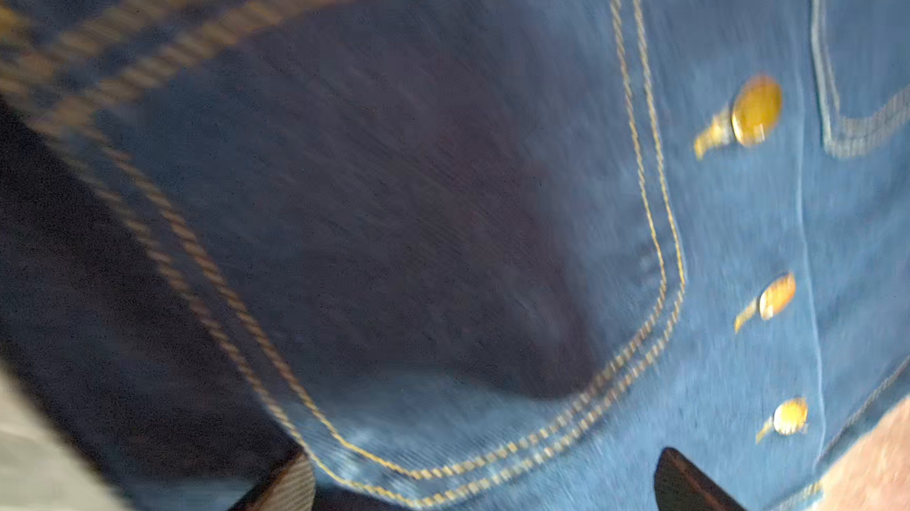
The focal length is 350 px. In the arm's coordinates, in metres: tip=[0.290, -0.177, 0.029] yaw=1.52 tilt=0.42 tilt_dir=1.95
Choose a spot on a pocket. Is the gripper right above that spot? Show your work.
Pocket: pixel (899, 20)
Going straight down, the gripper lands at: (463, 437)
Error right in the image ≈ 0.159 m
Error up in the image ≈ 0.118 m
Image right, in the arm's axes = (cos(yaw), sin(yaw)) = (cos(1.52), sin(1.52)) = (0.051, 0.999)
Image up, in the arm's axes = (-sin(yaw), cos(yaw)) = (-0.999, 0.051)
Move = error right × image right + error up × image up = 0.159 × (0.051, 0.999) + 0.118 × (-0.999, 0.051) = (-0.110, 0.165) m
New position = tip + move = (0.290, -0.177) + (-0.110, 0.165) = (0.180, -0.012) m
Distance to move = √((-0.110)² + 0.165²) = 0.198 m
Lined up (within 0.02 m)? 0.198 ≥ 0.02, so no
